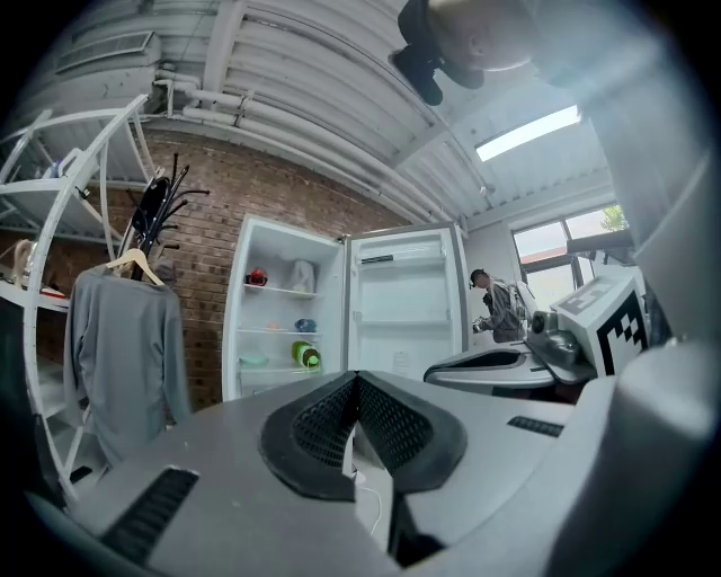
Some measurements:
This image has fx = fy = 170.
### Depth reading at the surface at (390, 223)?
Roughly 2.05 metres.

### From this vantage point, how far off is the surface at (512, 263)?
Roughly 2.22 metres from the viewpoint.

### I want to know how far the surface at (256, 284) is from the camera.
Somewhere near 0.69 metres.

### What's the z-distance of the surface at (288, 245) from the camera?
Somewhere near 0.77 metres.

